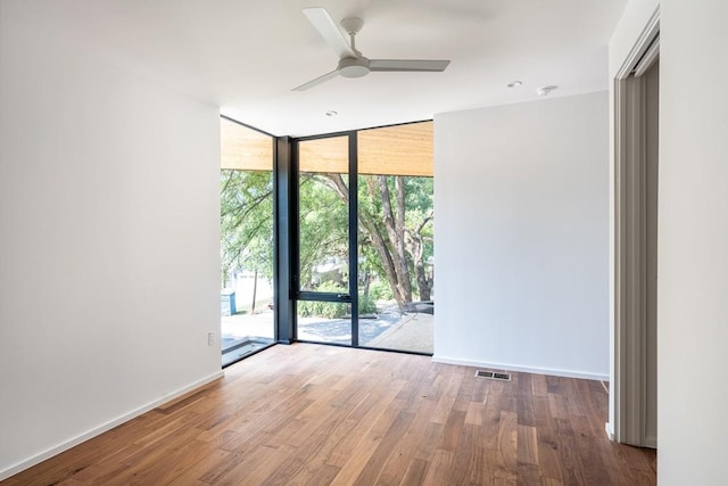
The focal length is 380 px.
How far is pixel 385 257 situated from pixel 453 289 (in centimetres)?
91

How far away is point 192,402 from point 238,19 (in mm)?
2820

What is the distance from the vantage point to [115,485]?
2.06 m

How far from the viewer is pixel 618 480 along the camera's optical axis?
2.02 metres

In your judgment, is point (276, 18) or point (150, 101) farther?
point (150, 101)

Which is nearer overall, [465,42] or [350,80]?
[465,42]

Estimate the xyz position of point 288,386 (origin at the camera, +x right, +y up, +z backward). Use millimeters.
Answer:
(-677, -1283, -3412)

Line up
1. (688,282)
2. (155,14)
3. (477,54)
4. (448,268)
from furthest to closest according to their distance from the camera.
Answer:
(448,268) > (477,54) > (155,14) > (688,282)

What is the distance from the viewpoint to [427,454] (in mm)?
2303

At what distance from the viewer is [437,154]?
3.99 m

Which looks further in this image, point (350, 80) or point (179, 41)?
point (350, 80)

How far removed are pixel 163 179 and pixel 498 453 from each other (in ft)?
10.4

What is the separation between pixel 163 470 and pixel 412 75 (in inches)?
122

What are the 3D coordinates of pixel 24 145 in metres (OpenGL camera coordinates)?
(-1.97, 0.57, -2.21)

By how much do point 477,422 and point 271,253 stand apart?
10.1ft

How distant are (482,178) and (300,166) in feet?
7.55

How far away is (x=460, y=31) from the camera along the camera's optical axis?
7.61 ft

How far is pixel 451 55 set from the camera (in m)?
2.63

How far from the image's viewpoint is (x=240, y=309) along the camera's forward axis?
4.31 meters

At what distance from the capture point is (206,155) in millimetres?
3580

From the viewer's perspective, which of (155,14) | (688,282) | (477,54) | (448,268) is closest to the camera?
(688,282)

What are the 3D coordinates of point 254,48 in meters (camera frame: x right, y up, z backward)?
(-0.72, 1.27, -2.49)

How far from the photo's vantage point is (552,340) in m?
3.60
